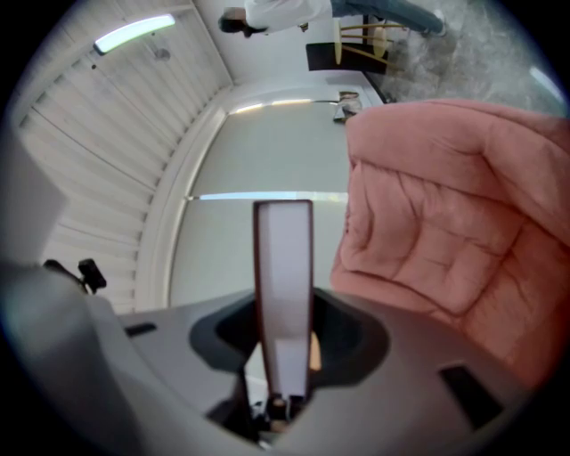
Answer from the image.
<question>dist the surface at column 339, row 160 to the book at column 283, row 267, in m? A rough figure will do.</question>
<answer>About 1.40 metres</answer>
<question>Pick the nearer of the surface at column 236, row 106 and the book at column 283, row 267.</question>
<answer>The book at column 283, row 267</answer>
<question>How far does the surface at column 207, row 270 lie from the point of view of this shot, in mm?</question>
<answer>About 1146 millimetres</answer>
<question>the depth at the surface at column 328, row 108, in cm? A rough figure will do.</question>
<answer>About 147 centimetres</answer>
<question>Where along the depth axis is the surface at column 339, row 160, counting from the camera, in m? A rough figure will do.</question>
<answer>About 1.19 metres</answer>
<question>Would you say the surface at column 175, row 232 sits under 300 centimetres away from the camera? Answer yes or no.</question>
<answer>Yes</answer>
